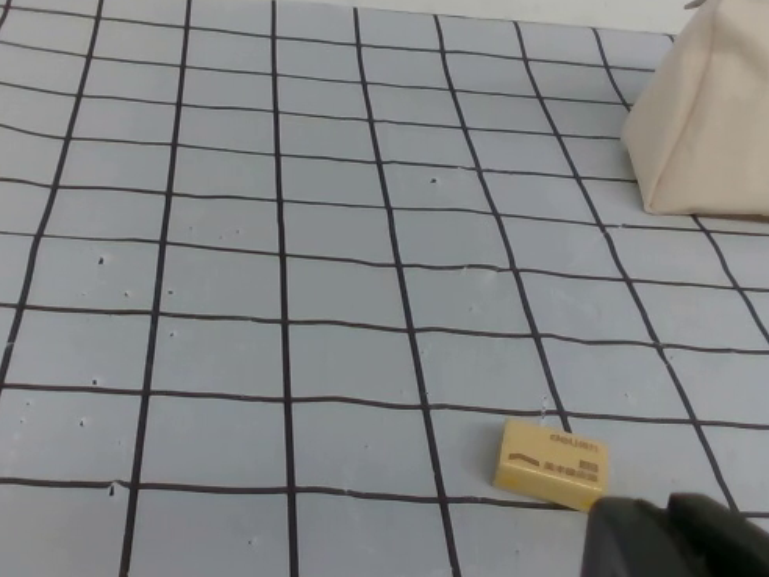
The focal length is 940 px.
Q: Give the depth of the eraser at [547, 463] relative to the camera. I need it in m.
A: 0.29 m
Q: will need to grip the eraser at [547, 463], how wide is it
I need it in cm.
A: 2 cm
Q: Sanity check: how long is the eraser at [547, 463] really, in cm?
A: 3 cm
